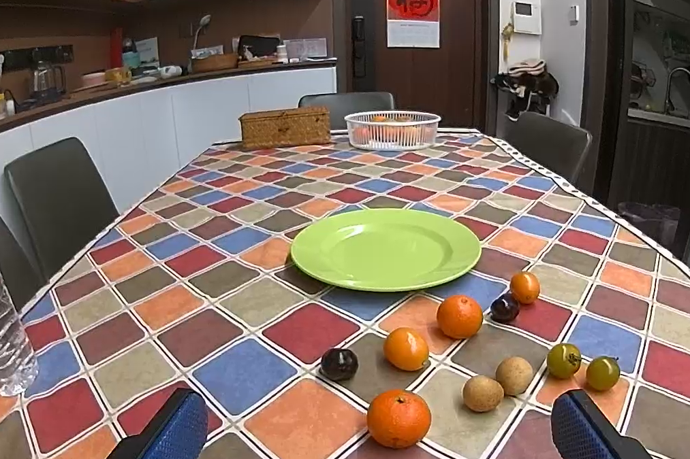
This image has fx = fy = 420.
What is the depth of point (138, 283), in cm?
45.7
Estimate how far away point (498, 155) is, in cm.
102.8
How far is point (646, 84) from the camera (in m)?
2.264
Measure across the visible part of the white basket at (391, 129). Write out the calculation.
True size ≈ 24.2 cm
Edge pixels: (347, 130), (437, 130)
Apparent size = 437 - 347 = 90 px
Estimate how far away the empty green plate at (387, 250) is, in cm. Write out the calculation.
True size ≈ 22.3 cm
Edge pixels: (290, 250), (481, 250)
Apparent size = 481 - 290 = 191 px
Distance from the camera = focal length × true size / apparent size = 420 × 22.3 / 191 = 49.0 cm
